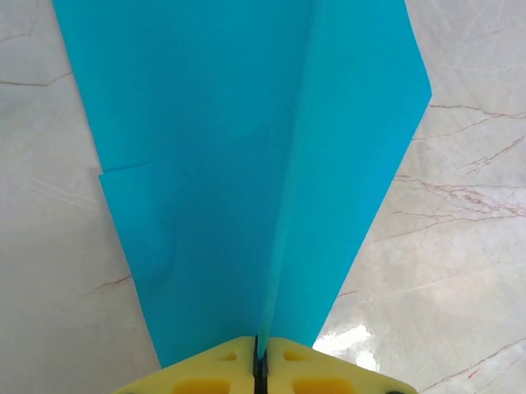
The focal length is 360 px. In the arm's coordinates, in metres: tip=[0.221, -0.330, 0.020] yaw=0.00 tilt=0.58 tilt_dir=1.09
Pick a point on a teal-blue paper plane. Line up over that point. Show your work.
Teal-blue paper plane: pixel (245, 137)
Going straight down, the gripper lands at: (256, 352)
Error right in the image ≈ -0.003 m
Error up in the image ≈ 0.057 m
Image right, in the arm's axes = (cos(yaw), sin(yaw)) = (cos(0.00), sin(0.00)) = (1.000, 0.000)
Image up, in the arm's axes = (-sin(yaw), cos(yaw)) = (0.000, 1.000)
Move = error right × image right + error up × image up = -0.003 × (1.000, 0.000) + 0.057 × (0.000, 1.000) = (-0.003, 0.057) m
New position = tip + move = (0.221, -0.330) + (-0.003, 0.057) = (0.218, -0.273) m
Length of the move = √((-0.003)² + 0.057²) = 0.057 m
Lined up already (within 0.02 m)? 0.057 ≥ 0.02, so no
